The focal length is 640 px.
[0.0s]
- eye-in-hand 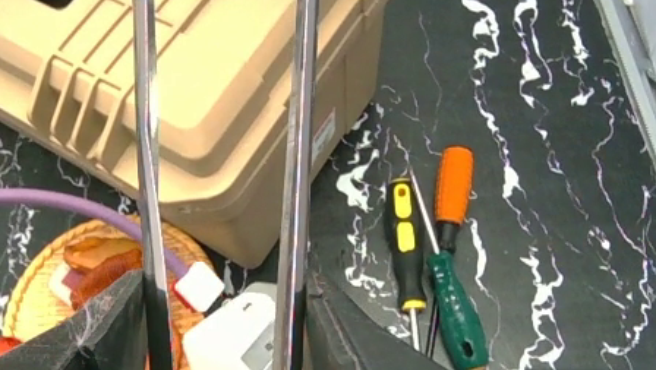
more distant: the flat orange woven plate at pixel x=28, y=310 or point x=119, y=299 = flat orange woven plate at pixel x=28, y=310
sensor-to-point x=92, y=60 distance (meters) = 0.337
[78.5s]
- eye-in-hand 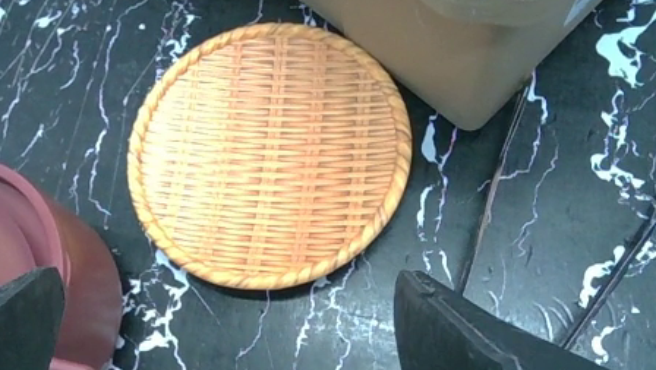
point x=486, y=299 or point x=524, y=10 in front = point x=524, y=10
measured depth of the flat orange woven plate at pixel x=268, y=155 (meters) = 0.407
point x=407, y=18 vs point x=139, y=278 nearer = point x=407, y=18
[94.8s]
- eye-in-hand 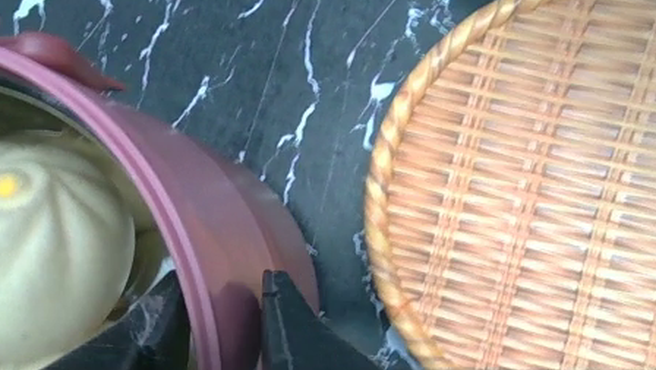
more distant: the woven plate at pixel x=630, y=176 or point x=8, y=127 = woven plate at pixel x=630, y=176
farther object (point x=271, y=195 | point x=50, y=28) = point x=50, y=28
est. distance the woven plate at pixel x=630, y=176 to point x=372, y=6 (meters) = 0.122
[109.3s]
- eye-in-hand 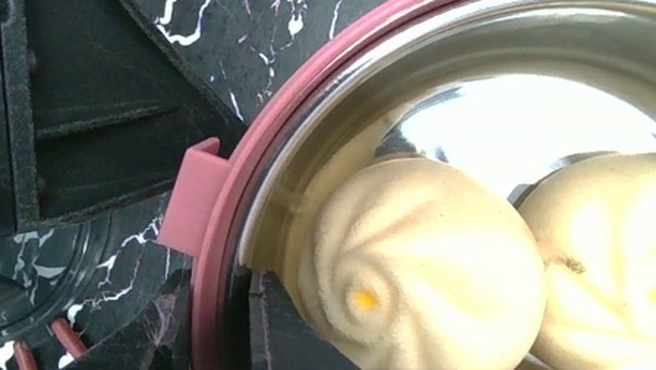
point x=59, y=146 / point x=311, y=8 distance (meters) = 0.154
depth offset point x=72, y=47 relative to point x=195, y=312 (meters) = 0.021
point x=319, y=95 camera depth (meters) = 0.126
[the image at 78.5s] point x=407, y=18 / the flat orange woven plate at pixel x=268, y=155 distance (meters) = 0.125
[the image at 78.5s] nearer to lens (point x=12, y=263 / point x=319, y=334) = point x=12, y=263
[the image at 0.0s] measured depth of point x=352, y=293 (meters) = 0.498
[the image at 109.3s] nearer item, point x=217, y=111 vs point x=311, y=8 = point x=217, y=111
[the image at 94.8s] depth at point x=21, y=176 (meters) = 0.141
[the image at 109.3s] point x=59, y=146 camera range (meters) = 0.151
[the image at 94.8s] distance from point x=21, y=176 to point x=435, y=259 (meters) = 0.161
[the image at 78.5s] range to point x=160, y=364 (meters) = 0.375
